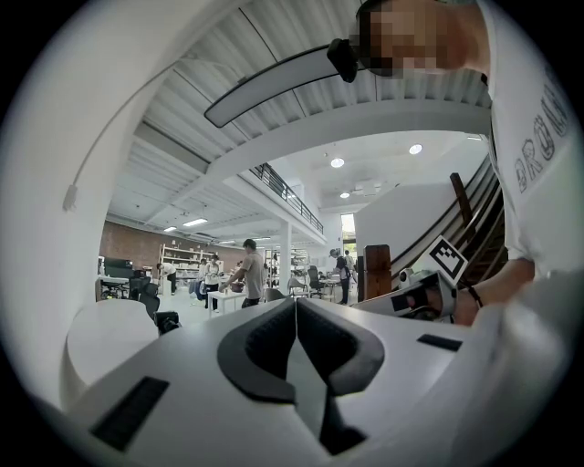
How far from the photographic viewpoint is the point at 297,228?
14.353 ft

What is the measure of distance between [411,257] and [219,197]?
3.736m

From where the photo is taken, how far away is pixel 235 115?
780 millimetres

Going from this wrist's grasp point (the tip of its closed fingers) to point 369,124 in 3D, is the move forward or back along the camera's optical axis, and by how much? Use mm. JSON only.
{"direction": "forward", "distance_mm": 833}

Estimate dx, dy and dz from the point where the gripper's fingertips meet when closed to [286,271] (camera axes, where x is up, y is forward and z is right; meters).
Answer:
(-0.960, 3.394, -0.126)

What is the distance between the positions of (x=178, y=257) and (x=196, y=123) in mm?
5609

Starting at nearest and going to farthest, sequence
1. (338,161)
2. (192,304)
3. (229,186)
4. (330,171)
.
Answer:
(229,186), (192,304), (338,161), (330,171)

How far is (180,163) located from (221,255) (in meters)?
4.521

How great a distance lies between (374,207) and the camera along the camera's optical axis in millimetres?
2029

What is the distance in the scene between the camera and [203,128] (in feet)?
3.763

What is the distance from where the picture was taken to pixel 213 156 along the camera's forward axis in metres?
1.604

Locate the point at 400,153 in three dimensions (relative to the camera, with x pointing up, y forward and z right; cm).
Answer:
(322.8, 427.6, 442.7)

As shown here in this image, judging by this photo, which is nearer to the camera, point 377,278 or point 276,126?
point 377,278

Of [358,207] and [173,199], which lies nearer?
[173,199]

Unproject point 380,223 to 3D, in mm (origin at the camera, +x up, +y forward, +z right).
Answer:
(137, 1940, 1391)

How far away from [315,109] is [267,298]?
2.678 m

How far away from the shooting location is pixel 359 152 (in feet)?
15.579

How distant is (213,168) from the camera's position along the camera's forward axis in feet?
5.447

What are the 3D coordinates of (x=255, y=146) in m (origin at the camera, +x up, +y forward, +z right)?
(0.980, 1.384, -0.402)

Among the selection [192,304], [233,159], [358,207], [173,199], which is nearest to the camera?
[233,159]

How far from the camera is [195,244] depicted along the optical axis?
16.783 feet

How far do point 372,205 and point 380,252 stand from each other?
5.501 feet

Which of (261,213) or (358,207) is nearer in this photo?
(261,213)

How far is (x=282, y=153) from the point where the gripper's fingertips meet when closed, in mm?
1533

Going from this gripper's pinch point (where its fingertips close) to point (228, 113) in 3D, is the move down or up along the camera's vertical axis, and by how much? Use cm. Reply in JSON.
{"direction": "up", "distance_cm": 91.4}

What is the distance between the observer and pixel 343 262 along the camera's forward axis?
3.507 meters

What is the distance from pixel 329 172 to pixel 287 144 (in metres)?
5.570
